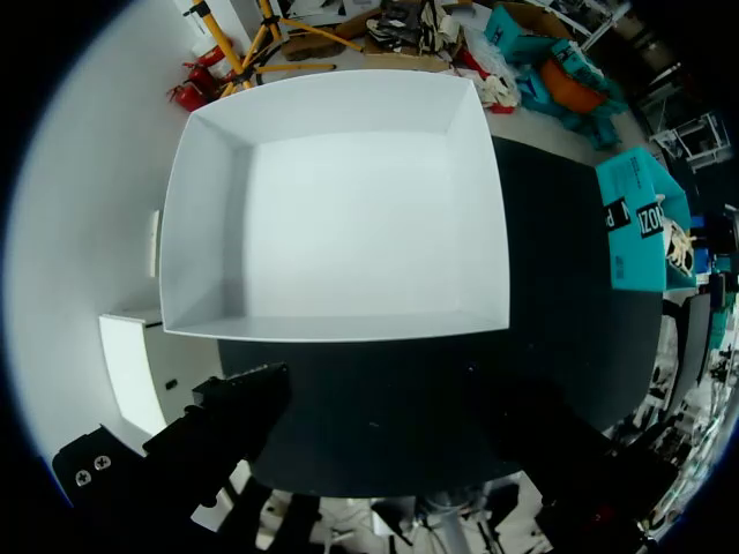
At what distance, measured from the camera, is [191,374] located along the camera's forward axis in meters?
0.704

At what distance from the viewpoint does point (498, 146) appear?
0.343m

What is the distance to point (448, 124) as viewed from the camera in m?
0.307

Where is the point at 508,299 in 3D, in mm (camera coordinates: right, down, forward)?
(124, 15, 204)

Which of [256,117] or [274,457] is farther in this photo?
[274,457]

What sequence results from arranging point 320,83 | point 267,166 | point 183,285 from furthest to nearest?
point 267,166 > point 183,285 > point 320,83

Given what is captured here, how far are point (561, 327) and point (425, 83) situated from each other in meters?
0.447

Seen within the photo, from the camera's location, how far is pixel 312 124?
0.305m

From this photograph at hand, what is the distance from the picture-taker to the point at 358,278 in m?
0.342

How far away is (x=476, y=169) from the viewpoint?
0.811ft

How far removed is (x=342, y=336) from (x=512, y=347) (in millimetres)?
291

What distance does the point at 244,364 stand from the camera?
1.128 ft

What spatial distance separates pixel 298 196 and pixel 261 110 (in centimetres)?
14.9

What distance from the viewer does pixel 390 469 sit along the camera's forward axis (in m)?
0.348

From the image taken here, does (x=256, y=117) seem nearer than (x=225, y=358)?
Yes

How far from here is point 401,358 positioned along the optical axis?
13.57 inches

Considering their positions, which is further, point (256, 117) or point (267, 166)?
point (267, 166)

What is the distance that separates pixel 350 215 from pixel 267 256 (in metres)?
0.139

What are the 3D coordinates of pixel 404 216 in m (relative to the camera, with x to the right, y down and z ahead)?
(0.041, -0.096, 0.341)

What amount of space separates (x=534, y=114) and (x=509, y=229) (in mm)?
1495

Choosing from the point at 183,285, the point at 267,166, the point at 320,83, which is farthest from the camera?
the point at 267,166

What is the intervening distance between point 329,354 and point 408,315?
12.8cm

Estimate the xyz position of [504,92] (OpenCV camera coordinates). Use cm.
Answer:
(74.1, -110.4, 94.0)
